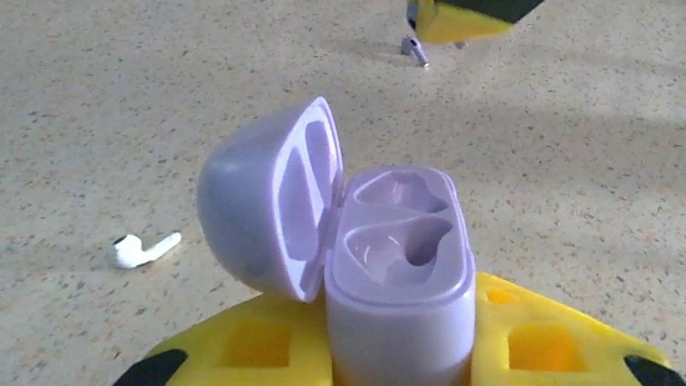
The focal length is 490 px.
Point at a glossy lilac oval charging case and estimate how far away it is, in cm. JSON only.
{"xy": [381, 236], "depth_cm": 7.1}
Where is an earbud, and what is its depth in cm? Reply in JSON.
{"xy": [129, 255], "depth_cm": 23.3}
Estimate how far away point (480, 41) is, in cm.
42.0
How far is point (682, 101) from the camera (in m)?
0.369
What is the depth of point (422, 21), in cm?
20.8
